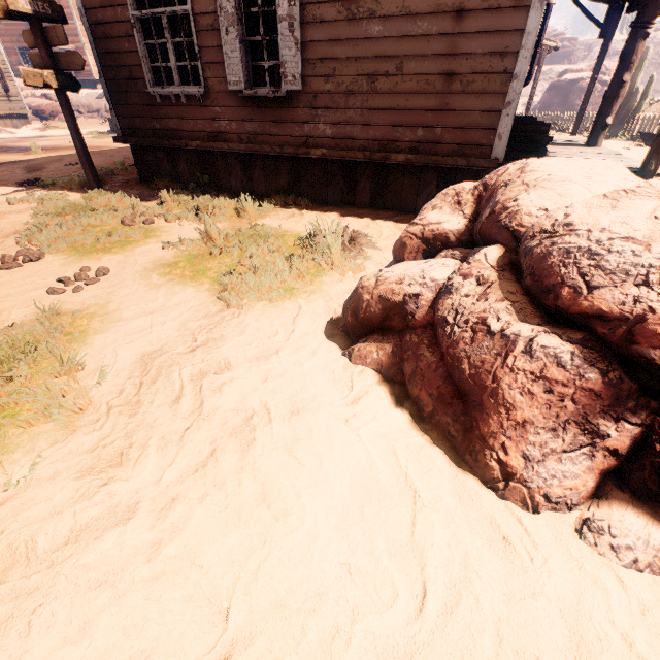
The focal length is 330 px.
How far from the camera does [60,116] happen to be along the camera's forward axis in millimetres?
27891

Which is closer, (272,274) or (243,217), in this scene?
(272,274)

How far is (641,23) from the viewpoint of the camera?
18.2ft

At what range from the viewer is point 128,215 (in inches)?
221

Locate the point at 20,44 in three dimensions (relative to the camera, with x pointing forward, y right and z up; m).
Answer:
(30.91, -29.02, 26.70)

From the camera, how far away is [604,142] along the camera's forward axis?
14469mm

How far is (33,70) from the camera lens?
588 cm

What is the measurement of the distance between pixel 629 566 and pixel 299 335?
2.35 metres

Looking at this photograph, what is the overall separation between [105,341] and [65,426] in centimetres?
97

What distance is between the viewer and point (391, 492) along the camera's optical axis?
5.72ft

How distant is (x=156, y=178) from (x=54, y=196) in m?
2.05

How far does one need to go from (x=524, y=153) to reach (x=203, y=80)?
5.75 meters

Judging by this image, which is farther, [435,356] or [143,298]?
[143,298]

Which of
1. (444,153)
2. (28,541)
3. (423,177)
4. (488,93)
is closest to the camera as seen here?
(28,541)

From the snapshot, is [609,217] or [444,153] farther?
[444,153]

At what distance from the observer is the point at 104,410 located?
2158 mm

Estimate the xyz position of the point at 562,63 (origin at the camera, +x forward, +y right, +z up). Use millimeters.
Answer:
(54500, 38405, 44026)

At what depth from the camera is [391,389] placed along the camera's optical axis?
7.59ft

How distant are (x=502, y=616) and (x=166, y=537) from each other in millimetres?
1485

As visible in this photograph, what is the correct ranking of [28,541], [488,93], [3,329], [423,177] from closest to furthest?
[28,541], [3,329], [488,93], [423,177]

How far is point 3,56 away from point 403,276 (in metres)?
33.8

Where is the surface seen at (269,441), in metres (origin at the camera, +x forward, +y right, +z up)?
(1.97, -0.36, -0.67)

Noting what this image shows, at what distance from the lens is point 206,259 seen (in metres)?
4.18
